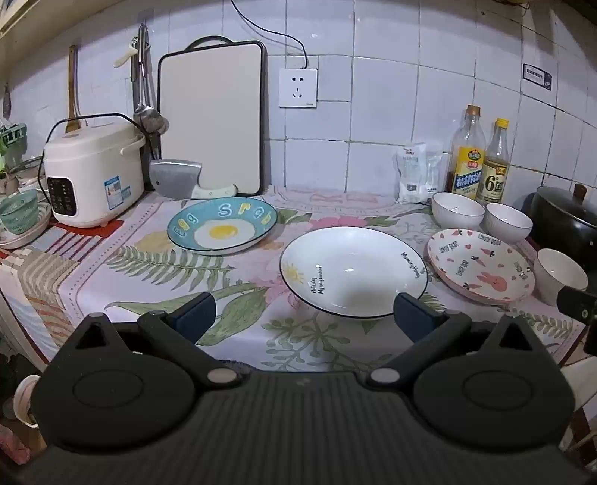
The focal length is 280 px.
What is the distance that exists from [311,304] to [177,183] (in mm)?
501

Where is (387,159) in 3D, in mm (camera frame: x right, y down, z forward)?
(213, -171, 633)

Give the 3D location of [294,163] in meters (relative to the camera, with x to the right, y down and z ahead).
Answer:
(-0.012, -0.162, 0.665)

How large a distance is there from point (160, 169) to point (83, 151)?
0.761 feet

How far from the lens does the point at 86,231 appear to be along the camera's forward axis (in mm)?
492

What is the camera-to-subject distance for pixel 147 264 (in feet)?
1.339

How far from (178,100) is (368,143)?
0.470 meters

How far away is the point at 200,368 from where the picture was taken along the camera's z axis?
0.062 meters

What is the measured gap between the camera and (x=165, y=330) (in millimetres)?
80

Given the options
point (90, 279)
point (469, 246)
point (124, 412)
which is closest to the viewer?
point (124, 412)

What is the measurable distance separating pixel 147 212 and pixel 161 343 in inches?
22.83

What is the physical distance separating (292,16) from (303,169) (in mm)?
379

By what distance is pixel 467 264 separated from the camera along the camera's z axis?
0.403m

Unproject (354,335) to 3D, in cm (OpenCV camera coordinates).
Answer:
(6.4, 12.1, 30.1)

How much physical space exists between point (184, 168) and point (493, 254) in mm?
697

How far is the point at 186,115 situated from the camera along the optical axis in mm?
589

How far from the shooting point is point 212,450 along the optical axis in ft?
0.120

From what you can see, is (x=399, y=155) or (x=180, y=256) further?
(x=399, y=155)

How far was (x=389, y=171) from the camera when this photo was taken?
0.647m

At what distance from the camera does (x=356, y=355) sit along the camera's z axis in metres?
0.280

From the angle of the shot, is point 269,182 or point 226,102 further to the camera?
point 269,182

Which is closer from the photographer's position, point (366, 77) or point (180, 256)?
point (180, 256)

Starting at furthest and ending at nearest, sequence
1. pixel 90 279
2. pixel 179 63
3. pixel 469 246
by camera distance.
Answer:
pixel 179 63 → pixel 469 246 → pixel 90 279
